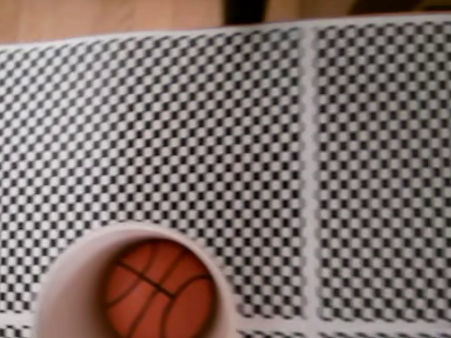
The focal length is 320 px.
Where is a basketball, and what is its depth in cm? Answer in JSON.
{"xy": [159, 289], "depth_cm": 23.0}
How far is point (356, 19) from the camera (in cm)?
23.2
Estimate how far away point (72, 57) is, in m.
0.249
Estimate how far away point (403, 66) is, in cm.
22.9
